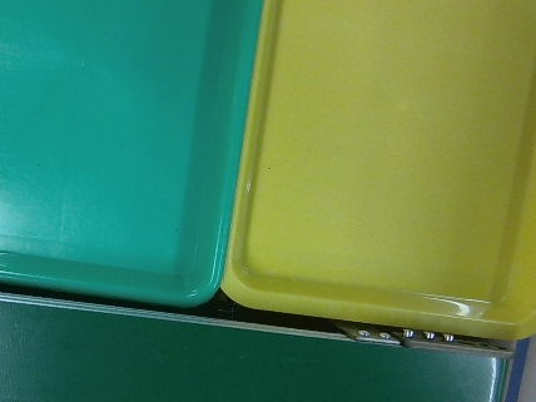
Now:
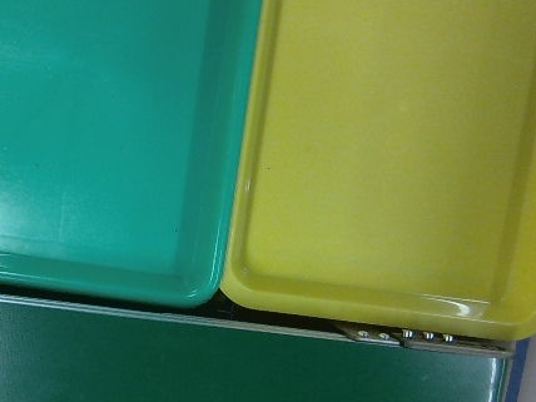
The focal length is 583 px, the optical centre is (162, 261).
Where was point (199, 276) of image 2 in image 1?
[200, 275]
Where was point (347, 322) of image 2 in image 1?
[348, 322]
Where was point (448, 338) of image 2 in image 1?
[449, 338]
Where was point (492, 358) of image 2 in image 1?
[492, 358]
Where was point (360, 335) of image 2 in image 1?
[360, 334]
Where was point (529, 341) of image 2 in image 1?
[529, 340]
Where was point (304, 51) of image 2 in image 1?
[305, 51]
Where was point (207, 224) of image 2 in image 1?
[207, 224]
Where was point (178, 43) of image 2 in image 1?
[179, 42]
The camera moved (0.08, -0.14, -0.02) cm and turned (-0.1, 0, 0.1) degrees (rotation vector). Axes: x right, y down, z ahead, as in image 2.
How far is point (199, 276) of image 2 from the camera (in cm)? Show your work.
Match in image 1: (200, 275)
Lens distortion: small
Without the rotation = (200, 275) rotated by (0.1, 0, -0.1) degrees = (200, 274)
Shift in y = 274 − 276 = -2 px, too small to triangulate
Depth ≈ 43.6 cm
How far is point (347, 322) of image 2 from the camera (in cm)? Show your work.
Match in image 1: (348, 322)
Lens distortion: small
Without the rotation = (348, 322) rotated by (0.1, 0, -0.1) degrees = (348, 321)
Shift in x = 348 − 347 = 1 px, too small to triangulate
Depth ≈ 44.3 cm
